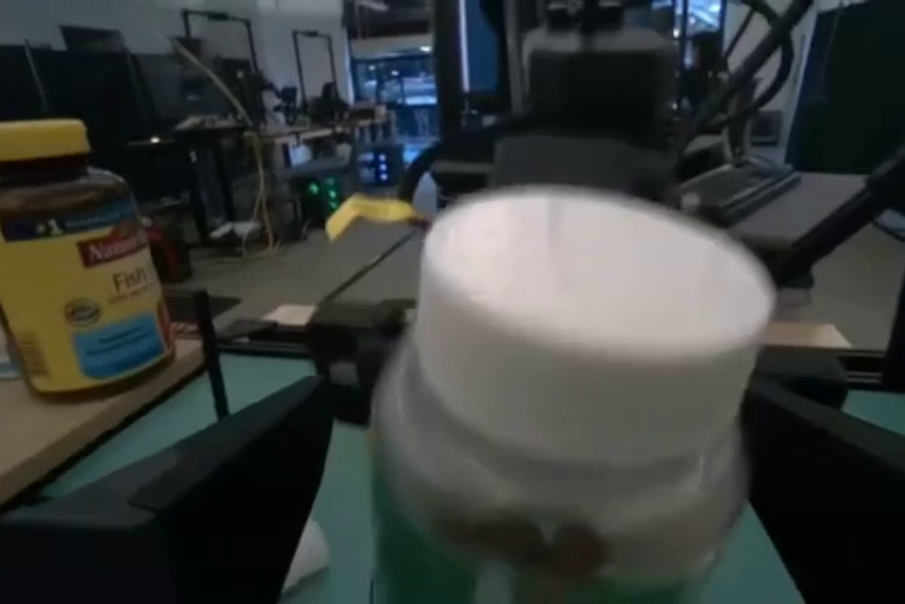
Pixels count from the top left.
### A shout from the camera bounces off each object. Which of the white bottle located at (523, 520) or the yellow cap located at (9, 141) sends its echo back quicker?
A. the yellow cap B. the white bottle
B. the white bottle

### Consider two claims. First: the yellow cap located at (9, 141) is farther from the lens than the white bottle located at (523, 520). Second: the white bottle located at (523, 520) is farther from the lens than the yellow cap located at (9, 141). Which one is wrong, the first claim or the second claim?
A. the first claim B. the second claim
B. the second claim

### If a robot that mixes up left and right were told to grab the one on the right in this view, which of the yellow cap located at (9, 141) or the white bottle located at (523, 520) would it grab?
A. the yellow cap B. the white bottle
A. the yellow cap

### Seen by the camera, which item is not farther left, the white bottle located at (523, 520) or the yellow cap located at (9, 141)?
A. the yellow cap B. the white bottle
B. the white bottle

